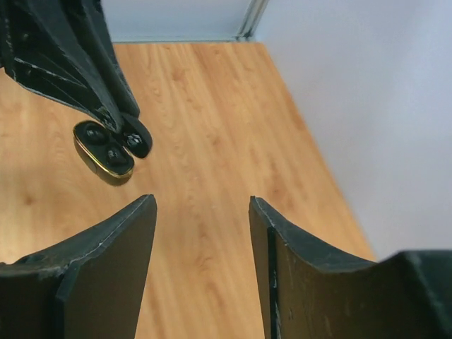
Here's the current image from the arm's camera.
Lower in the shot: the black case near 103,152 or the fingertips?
The fingertips
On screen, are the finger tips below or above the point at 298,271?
Above
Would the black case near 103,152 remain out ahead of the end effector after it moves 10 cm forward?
No
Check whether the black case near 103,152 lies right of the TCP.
No
